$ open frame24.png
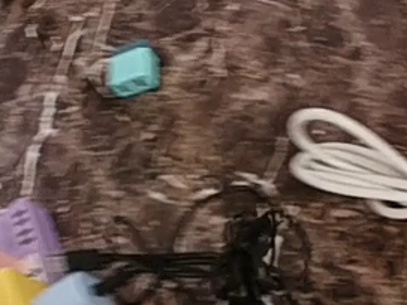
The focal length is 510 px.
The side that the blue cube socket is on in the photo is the left.
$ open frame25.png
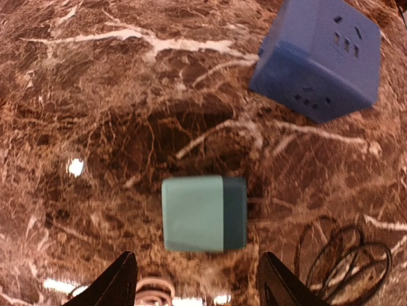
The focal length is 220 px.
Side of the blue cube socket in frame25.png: right.
